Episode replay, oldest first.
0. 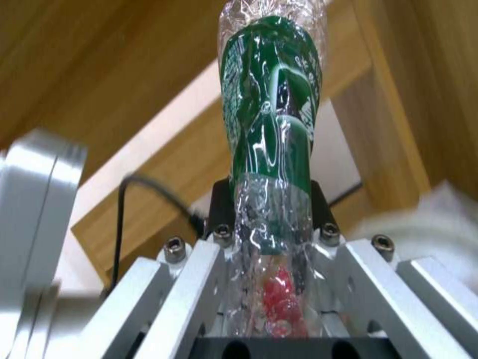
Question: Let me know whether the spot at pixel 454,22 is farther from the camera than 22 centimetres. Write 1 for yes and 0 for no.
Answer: 1

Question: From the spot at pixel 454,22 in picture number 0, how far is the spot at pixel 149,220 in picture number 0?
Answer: Approx. 51.1 centimetres

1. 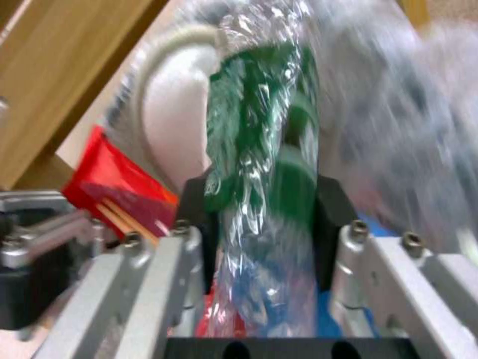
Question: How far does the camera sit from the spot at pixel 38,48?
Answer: Approx. 30.7 centimetres

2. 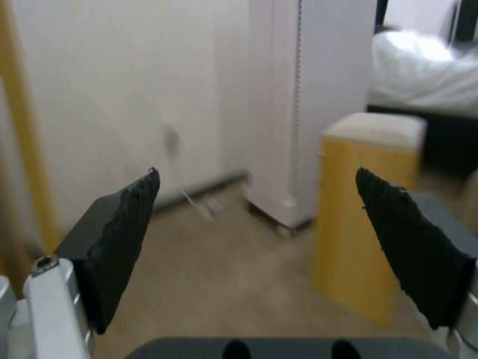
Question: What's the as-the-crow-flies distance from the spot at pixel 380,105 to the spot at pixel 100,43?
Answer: Approx. 187.1 centimetres

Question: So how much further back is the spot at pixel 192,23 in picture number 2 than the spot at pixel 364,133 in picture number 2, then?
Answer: Approx. 54.4 centimetres

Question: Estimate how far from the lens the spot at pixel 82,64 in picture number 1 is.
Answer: Approx. 32.2 centimetres

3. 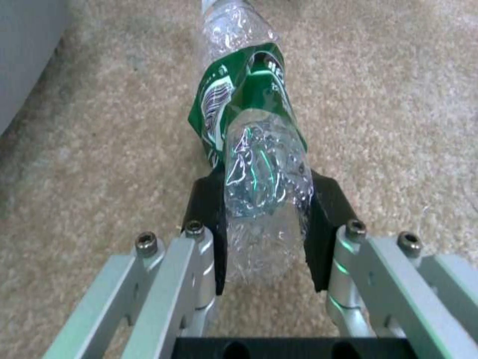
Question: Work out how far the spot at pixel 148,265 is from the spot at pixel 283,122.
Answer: Approx. 7.5 centimetres

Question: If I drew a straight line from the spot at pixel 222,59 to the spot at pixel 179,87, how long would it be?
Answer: Approx. 7.4 centimetres

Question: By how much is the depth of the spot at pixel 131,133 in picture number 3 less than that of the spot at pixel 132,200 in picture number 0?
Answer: 25.3 centimetres

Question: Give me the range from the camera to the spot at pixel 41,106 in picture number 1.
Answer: Approx. 33.1 centimetres

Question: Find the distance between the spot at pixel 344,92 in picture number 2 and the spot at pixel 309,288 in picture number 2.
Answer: Approx. 64.8 centimetres

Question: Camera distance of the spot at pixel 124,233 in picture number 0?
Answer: Approx. 43.9 centimetres

